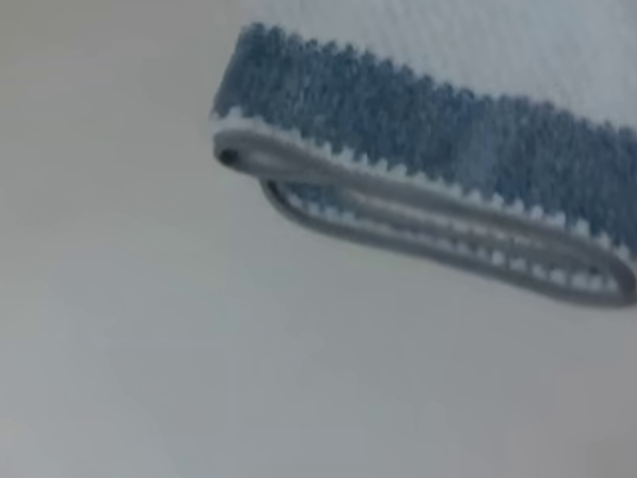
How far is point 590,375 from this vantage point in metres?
0.481

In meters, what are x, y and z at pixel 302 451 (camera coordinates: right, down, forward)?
(-0.007, 0.085, 0.478)

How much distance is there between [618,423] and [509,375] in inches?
1.76

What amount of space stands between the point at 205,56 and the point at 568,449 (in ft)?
0.734

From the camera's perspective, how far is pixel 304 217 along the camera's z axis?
496 mm

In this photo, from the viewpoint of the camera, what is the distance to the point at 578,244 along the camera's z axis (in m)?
0.449

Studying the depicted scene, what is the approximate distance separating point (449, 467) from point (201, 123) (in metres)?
0.178

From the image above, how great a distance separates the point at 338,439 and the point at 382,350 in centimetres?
4.0

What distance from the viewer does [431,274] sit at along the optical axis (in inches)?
19.49

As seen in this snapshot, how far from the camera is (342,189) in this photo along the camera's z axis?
19.46 inches

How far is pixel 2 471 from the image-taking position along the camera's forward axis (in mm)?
481

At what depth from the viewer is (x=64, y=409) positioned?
488mm

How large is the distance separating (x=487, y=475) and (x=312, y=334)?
8.8cm

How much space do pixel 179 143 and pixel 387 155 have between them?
97 mm

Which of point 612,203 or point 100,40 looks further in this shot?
point 100,40

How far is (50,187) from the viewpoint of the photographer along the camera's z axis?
1.687ft

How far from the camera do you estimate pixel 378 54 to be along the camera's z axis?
495 mm

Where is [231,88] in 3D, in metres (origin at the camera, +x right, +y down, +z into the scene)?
(-0.036, -0.061, 0.490)

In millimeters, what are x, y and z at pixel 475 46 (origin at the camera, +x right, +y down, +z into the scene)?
(62, -77, 493)
